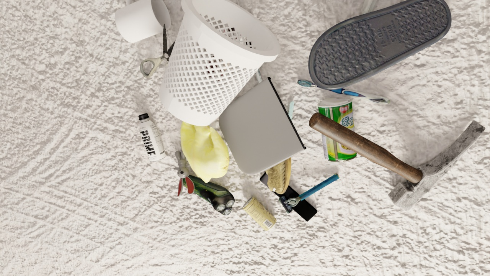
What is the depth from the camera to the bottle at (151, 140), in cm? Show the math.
Edges: (143, 113), (158, 160)
Real span across the line of sight ≈ 11.9 cm
Apparent span = √((158 - 143)² + (160 - 113)²) = 49 px
Focal length ≈ 350 px
Distance from the camera = focal length × real span / apparent span = 350 × 11.9 / 49 = 85.0 cm
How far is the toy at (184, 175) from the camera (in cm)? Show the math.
Edges: (177, 150), (179, 195)
Real span across the line of sight ≈ 10.8 cm
Apparent span = √((179 - 177)² + (195 - 150)²) = 45 px
Distance from the camera = focal length × real span / apparent span = 350 × 10.8 / 45 = 84.0 cm
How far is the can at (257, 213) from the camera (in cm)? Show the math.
Edges: (246, 201), (272, 226)
Real span across the line of sight ≈ 8.6 cm
Apparent span = √((272 - 246)² + (226 - 201)²) = 36 px
Distance from the camera = focal length × real span / apparent span = 350 × 8.6 / 36 = 83.6 cm
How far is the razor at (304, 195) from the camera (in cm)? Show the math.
Edges: (282, 205), (339, 177)
Real span across the line of sight ≈ 14.1 cm
Apparent span = √((339 - 282)² + (205 - 177)²) = 64 px
Distance from the camera = focal length × real span / apparent span = 350 × 14.1 / 64 = 77.1 cm
